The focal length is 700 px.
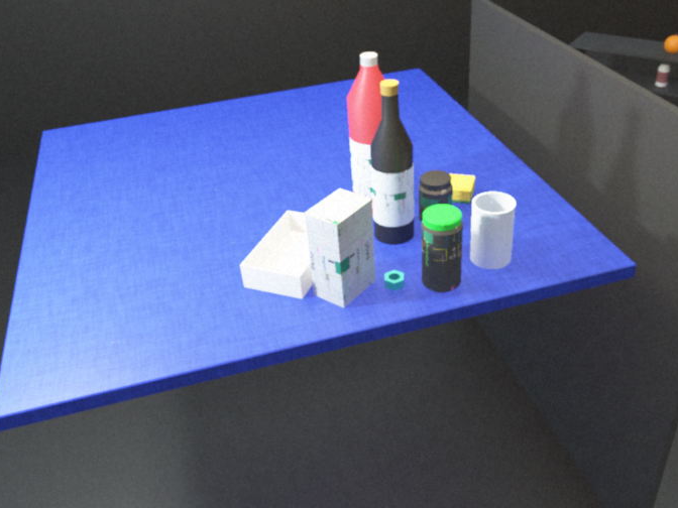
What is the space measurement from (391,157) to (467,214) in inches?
9.94

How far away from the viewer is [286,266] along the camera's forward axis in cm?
127.5

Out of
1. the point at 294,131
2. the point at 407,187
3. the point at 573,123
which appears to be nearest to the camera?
the point at 407,187

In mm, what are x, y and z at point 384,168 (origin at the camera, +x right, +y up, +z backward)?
(80, 148, -1225)

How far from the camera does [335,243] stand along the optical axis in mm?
1101

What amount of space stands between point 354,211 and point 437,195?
256 millimetres

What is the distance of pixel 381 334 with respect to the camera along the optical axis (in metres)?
1.139

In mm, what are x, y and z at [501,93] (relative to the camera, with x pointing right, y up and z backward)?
(450, 444, -1937)

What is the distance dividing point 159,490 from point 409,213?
1.216 meters

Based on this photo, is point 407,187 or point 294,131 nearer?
point 407,187

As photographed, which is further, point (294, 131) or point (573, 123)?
point (294, 131)

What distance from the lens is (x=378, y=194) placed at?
4.143 feet

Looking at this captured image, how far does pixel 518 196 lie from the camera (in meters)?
1.425

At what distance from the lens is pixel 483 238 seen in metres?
1.199

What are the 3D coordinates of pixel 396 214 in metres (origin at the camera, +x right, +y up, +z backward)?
(0.103, 0.072, -1.274)

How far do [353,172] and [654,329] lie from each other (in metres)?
0.719

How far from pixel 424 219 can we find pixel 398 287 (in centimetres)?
13.9

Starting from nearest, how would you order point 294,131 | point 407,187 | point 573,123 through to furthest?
point 407,187, point 573,123, point 294,131

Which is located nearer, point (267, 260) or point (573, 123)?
point (267, 260)

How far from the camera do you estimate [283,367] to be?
238.1 centimetres

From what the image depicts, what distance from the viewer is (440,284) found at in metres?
1.168

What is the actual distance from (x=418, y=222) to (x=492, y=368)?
1088mm

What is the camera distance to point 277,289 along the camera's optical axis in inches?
47.64
